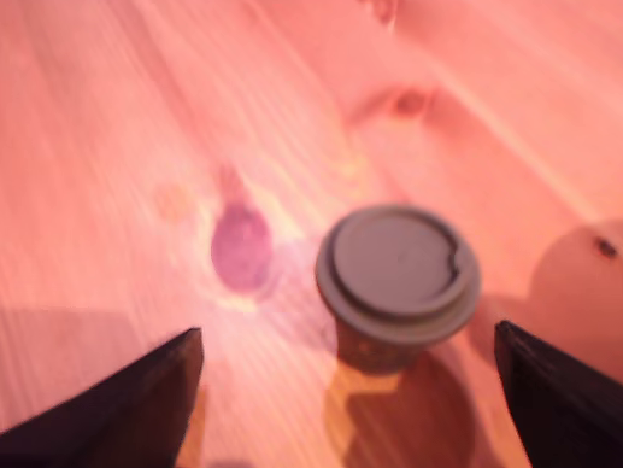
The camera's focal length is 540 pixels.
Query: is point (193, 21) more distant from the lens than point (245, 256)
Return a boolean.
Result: True
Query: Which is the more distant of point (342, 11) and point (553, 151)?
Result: Point (342, 11).
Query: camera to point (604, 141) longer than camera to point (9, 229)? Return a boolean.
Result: True
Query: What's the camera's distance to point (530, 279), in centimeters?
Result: 16.3 cm.
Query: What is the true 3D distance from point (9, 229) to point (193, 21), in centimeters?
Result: 12.0 cm.
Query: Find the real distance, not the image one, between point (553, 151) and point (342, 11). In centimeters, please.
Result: 11.3 cm.
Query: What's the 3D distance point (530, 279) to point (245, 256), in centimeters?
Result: 8.6 cm.
